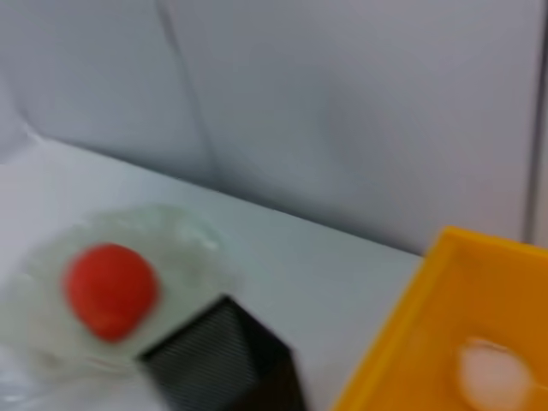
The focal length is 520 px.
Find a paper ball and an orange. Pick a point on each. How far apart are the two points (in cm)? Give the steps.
Paper ball: at (493, 372), depth ≈ 37.0 cm
Orange: at (111, 290), depth ≈ 47.6 cm
Difference across the image ≈ 30.7 cm
Depth difference = 47.6 - 37.0 = 10.6 cm
Distance = √(difference across the image² + depth difference²) = √(30.7² + 10.6²) = 32.5 cm
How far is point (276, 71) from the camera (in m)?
0.515
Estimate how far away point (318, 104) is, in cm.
50.8
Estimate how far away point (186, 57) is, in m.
0.587
